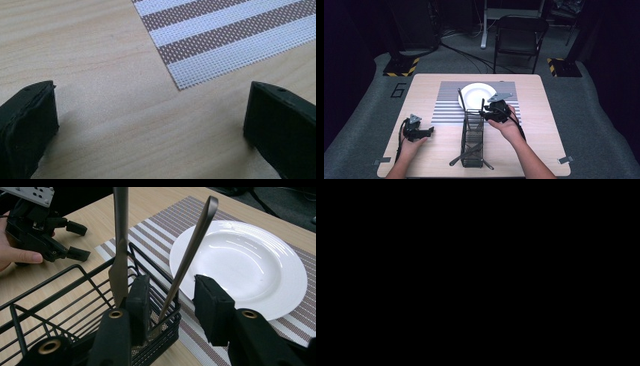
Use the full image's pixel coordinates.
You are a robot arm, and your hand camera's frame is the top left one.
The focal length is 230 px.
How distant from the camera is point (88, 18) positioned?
12.6 centimetres

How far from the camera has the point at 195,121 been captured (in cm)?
10.7

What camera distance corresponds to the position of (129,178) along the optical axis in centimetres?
9.3

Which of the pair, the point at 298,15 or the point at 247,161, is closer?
the point at 247,161

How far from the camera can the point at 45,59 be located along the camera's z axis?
112 millimetres

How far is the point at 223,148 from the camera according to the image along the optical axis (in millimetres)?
103

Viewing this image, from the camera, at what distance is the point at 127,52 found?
0.12m

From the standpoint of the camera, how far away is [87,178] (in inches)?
3.60

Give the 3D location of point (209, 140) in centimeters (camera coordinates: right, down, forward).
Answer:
(2.2, 2.2, 10.4)

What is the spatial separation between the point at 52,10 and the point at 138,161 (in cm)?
9.7

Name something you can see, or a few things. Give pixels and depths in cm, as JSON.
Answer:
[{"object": "placemat", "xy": [247, 14], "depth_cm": 13.8}]

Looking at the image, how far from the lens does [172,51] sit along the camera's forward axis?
0.12 meters

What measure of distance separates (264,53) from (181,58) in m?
0.04

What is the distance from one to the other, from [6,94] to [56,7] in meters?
0.06

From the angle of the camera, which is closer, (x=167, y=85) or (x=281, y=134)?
(x=281, y=134)

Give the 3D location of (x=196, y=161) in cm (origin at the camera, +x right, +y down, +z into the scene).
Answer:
(1.6, 3.0, 9.9)

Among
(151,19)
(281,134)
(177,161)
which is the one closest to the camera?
(281,134)

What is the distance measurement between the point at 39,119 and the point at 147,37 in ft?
0.24
